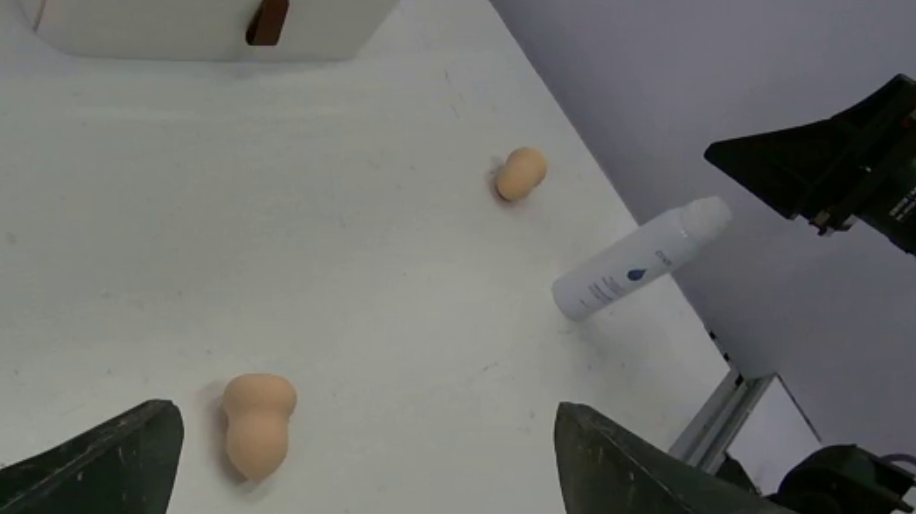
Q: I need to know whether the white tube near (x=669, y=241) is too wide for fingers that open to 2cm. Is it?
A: Yes.
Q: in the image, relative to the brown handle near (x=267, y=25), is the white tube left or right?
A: Right.
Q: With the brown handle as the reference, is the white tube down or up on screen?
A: Down.
